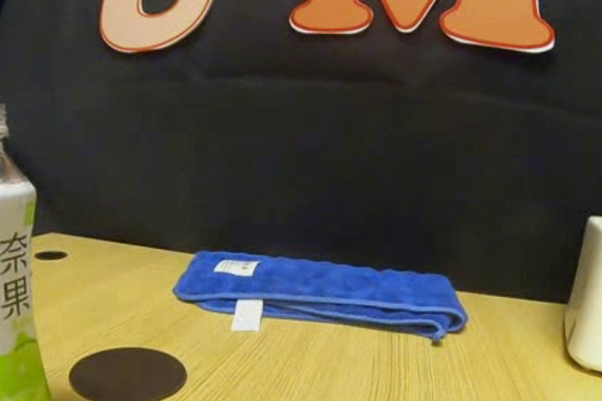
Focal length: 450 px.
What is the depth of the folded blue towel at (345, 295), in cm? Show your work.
Physical size ≈ 36.3 cm
Endpoints: (182, 273), (464, 311)
Apparent size = √((464 − 182)² + (311 − 273)²) = 285 px
Depth = focal length × physical size / apparent size = 450 × 36.3 / 285 = 57.3 cm
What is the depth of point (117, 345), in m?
0.383
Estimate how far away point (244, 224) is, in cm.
72.0
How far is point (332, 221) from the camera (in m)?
0.681
